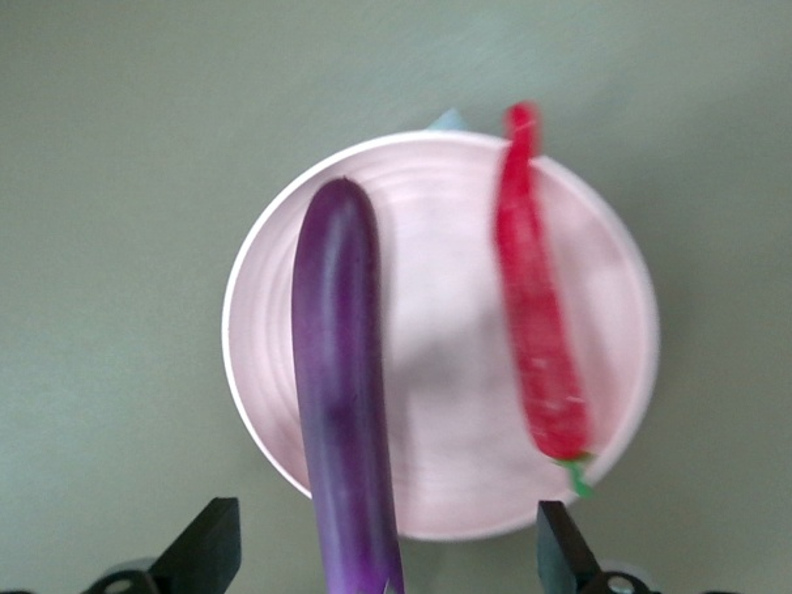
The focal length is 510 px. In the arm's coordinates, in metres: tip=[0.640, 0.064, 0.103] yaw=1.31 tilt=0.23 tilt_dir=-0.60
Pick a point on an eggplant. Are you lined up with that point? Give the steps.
Eggplant: at (344, 393)
Where the gripper would land: (417, 379)
Offset right in the picture ~ -0.029 m
Offset up in the picture ~ 0.012 m, ignoring height (the point only appears below the landing spot because of the viewpoint)
Picture right, in the arm's axes = (cos(yaw), sin(yaw)) = (cos(1.31), sin(1.31)) = (0.258, 0.966)
Picture up, in the arm's axes = (-sin(yaw), cos(yaw)) = (-0.966, 0.258)
Move = offset right * picture right + offset up * picture up = -0.029 * (0.258, 0.966) + 0.012 * (-0.966, 0.258) = (-0.019, -0.025) m
Target = tip + move = (0.640, 0.064) + (-0.019, -0.025) = (0.621, 0.039) m
Length of the move = sqrt((-0.019)**2 + (-0.025)**2) = 0.031 m
Lined up (within 0.02 m)? 0.031 >= 0.02, so no
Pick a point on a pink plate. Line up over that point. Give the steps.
Pink plate: at (445, 432)
Where the gripper would land: (417, 379)
Offset right in the picture ~ 0.013 m
Offset up in the picture ~ -0.031 m
Picture right, in the arm's axes = (cos(yaw), sin(yaw)) = (cos(1.31), sin(1.31)) = (0.258, 0.966)
Picture up, in the arm's axes = (-sin(yaw), cos(yaw)) = (-0.966, 0.258)
Move = offset right * picture right + offset up * picture up = 0.013 * (0.258, 0.966) + (-0.031) * (-0.966, 0.258) = (0.033, 0.005) m
Target = tip + move = (0.640, 0.064) + (0.033, 0.005) = (0.673, 0.069) m
Length of the move = sqrt(0.033**2 + 0.005**2) = 0.033 m
Lined up to begin with (within 0.02 m)? 0.033 >= 0.02, so no
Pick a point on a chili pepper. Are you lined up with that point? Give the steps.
Chili pepper: at (535, 340)
Where the gripper would land: (417, 379)
Offset right in the picture ~ 0.055 m
Offset up in the picture ~ 0.029 m
Picture right, in the arm's axes = (cos(yaw), sin(yaw)) = (cos(1.31), sin(1.31)) = (0.258, 0.966)
Picture up, in the arm's axes = (-sin(yaw), cos(yaw)) = (-0.966, 0.258)
Move = offset right * picture right + offset up * picture up = 0.055 * (0.258, 0.966) + 0.029 * (-0.966, 0.258) = (-0.014, 0.061) m
Target = tip + move = (0.640, 0.064) + (-0.014, 0.061) = (0.626, 0.125) m
Length of the move = sqrt((-0.014)**2 + 0.061**2) = 0.063 m
Lined up (within 0.02 m)? 0.063 >= 0.02, so no
